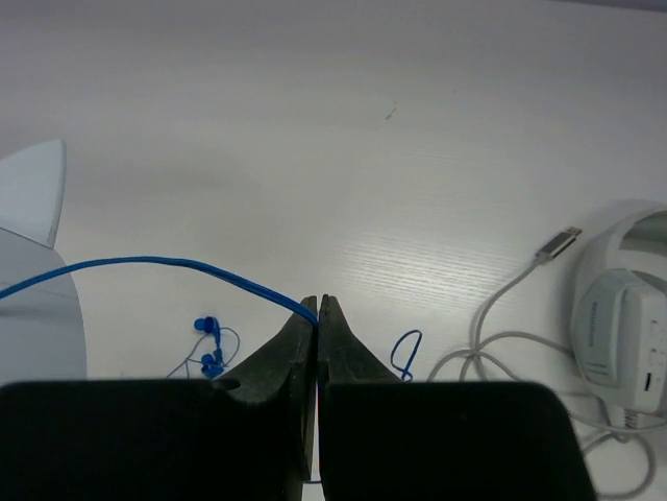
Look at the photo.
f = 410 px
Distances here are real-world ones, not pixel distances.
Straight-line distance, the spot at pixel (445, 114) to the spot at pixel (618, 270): twenty-four centimetres.
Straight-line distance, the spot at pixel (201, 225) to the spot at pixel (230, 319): ten centimetres.
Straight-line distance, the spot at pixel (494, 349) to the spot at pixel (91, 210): forty-three centimetres.
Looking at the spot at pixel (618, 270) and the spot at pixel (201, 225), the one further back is the spot at pixel (201, 225).
